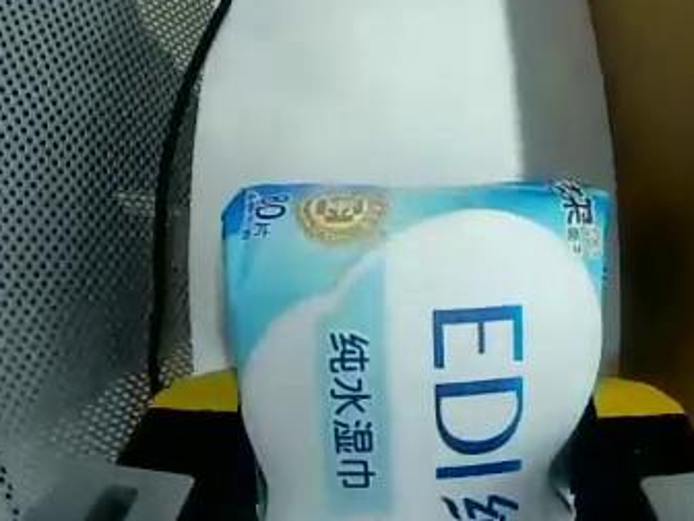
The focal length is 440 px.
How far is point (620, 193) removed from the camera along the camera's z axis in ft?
0.419

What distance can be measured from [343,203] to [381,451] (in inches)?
2.02

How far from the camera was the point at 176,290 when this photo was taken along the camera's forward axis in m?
0.146

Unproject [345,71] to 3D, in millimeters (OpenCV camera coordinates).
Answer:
(-1, -63, 136)

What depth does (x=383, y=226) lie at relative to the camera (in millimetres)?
86

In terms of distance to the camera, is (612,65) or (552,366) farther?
(612,65)

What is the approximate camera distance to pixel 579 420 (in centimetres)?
7.7

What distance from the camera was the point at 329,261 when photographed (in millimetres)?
85

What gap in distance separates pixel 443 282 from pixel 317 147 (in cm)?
7.7

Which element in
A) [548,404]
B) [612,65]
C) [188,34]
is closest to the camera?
[548,404]

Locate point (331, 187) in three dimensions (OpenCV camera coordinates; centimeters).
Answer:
(-0.3, -1.6, 9.5)

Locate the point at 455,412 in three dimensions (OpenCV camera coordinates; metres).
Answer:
(0.020, 0.030, 0.078)

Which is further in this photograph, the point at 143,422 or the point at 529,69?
the point at 529,69

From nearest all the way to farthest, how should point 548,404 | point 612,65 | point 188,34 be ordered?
point 548,404
point 612,65
point 188,34

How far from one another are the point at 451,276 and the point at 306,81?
9.2 centimetres

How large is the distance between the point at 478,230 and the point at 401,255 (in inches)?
0.59

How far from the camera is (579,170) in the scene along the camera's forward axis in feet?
0.430

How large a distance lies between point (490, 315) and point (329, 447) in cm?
4.0

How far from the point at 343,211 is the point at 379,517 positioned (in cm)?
6.5

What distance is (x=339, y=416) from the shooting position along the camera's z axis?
8.0 centimetres

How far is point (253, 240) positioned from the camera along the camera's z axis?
0.296ft

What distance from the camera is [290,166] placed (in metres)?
0.139

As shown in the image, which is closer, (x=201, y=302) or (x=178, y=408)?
(x=178, y=408)
